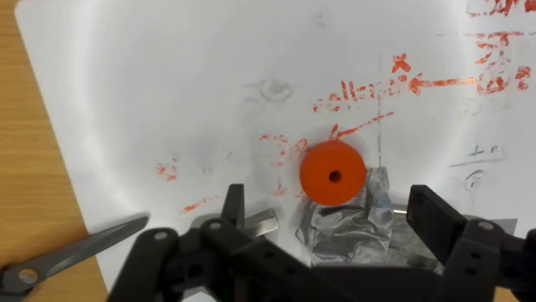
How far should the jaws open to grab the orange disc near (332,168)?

I'd put it at 1.5 in.

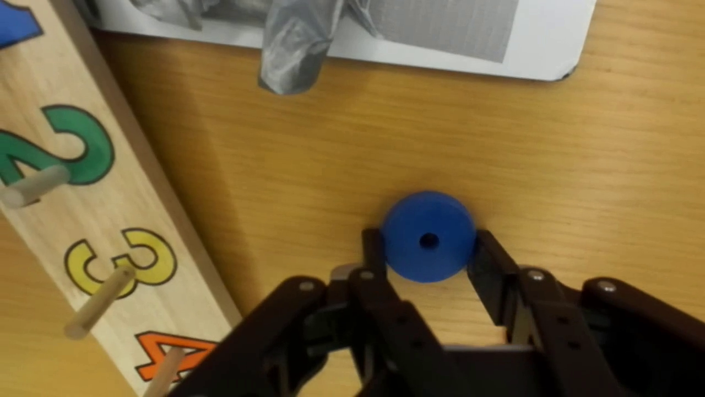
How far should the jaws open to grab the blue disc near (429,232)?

I'd put it at 1.4 in.

